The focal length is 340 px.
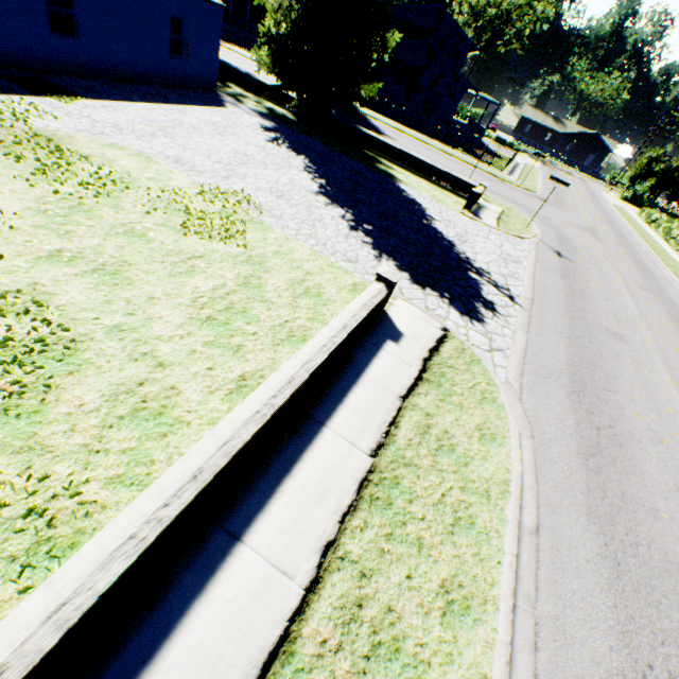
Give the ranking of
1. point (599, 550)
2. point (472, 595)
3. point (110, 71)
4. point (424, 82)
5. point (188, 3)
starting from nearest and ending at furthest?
point (472, 595) → point (599, 550) → point (110, 71) → point (188, 3) → point (424, 82)

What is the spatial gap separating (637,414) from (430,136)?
31194 millimetres

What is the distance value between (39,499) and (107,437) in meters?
0.77

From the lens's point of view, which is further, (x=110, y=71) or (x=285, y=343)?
(x=110, y=71)

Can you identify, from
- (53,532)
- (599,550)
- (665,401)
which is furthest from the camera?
(665,401)

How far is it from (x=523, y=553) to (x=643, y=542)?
2397mm

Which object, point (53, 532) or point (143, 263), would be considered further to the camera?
point (143, 263)

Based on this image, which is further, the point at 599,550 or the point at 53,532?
the point at 599,550

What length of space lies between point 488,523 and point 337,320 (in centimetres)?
354

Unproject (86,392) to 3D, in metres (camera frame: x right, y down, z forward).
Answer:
(-3.12, 0.65, 4.19)

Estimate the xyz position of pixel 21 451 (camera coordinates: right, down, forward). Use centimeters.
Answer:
(-330, 116, 353)

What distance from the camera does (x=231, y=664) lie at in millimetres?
2824

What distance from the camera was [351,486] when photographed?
14.1ft

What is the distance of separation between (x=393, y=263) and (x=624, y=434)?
6591 millimetres

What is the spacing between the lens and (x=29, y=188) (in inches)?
268

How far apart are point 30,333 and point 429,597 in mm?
5874

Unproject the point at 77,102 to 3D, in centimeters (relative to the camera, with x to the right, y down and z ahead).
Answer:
(-838, -760, 1088)

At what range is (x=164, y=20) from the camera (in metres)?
14.6

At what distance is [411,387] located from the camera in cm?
597

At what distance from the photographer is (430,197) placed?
1625 cm

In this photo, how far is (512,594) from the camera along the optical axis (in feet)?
13.0

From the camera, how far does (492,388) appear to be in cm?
670

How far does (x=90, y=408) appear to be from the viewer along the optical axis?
13.3ft
